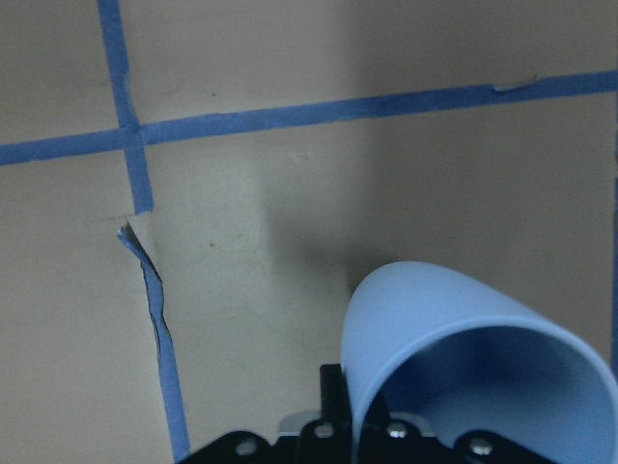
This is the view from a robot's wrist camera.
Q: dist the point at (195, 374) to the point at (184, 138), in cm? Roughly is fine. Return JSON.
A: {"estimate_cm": 13}
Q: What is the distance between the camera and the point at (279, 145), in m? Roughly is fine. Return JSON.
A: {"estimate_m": 0.23}
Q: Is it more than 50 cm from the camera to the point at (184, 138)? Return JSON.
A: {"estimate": false}
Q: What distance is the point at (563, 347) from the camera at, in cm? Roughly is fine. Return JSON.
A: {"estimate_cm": 17}
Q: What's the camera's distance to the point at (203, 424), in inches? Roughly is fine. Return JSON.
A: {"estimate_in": 10}
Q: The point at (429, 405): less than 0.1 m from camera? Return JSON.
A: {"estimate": false}
